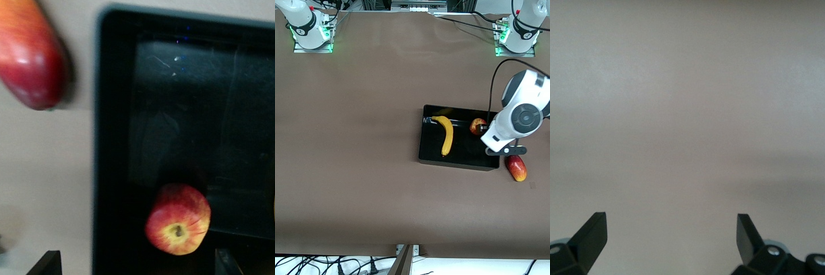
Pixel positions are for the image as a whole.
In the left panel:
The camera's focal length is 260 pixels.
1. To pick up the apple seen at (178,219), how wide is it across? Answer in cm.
5.9 centimetres
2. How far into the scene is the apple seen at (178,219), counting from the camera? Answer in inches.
Roughly 10.0 inches from the viewpoint.
